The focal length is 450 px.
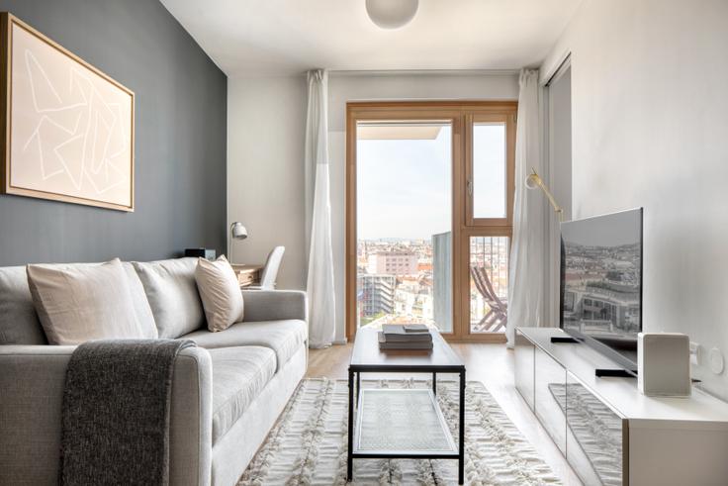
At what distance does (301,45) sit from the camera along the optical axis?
3959 mm

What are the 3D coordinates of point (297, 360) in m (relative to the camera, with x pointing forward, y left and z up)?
(2.95, 0.43, -0.77)

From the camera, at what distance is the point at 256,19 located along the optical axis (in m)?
3.51

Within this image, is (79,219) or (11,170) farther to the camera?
(79,219)

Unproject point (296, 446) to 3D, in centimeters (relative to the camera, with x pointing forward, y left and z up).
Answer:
(219, 33, -98)

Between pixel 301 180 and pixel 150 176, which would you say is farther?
pixel 301 180

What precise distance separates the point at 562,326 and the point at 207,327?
2.30m

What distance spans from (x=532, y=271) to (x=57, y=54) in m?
3.97

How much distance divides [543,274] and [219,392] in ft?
11.8

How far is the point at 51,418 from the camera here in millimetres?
1347

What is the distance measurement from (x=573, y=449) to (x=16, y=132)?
2.73 m

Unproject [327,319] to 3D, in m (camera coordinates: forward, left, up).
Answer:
(4.40, 0.35, -0.74)

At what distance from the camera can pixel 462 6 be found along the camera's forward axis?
3.31 meters

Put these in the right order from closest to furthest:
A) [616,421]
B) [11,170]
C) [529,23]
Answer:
[616,421] < [11,170] < [529,23]

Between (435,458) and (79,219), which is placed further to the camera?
(79,219)

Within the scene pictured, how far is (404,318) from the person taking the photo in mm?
4730

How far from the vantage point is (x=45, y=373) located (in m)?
1.35

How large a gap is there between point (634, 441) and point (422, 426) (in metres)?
0.89

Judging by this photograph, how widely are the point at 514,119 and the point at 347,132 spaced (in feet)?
5.58

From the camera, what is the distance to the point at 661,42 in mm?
2234

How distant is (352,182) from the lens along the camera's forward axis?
4.64 meters

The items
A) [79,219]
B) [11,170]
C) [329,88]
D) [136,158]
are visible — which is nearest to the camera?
[11,170]

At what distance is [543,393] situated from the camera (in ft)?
7.97
